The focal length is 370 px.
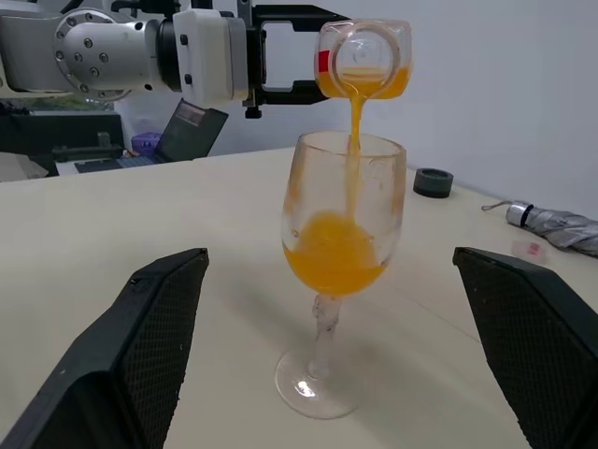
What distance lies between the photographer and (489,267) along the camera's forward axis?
86 millimetres

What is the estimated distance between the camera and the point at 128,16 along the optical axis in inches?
9.91

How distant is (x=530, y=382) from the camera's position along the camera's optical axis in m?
0.071

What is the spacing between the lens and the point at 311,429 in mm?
233

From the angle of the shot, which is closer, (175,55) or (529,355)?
(529,355)

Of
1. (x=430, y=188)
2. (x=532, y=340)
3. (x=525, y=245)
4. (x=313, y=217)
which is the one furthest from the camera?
(x=430, y=188)

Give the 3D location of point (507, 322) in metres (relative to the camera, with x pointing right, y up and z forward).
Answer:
(0.046, -0.021, 0.078)

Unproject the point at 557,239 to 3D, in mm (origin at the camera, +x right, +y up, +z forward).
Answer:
(352, -19, 489)

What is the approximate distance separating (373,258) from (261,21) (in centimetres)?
17.0

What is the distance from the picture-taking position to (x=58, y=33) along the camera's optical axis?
0.243m

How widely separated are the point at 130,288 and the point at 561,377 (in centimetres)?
8.0

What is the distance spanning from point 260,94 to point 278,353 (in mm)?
194

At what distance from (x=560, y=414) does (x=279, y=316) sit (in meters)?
0.278

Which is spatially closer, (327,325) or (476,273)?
(476,273)

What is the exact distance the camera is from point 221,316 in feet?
1.062

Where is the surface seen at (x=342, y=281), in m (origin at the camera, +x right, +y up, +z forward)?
(0.027, -0.032, 0.209)

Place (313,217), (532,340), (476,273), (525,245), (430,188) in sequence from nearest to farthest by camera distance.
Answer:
(532,340) < (476,273) < (313,217) < (525,245) < (430,188)

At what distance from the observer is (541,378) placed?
6.8 centimetres

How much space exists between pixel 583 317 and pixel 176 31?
0.768 ft

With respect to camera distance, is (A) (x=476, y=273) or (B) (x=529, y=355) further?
(A) (x=476, y=273)

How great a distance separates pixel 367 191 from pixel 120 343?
0.150 metres

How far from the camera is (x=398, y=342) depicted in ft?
1.018

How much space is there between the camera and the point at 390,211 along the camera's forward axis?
20.0cm
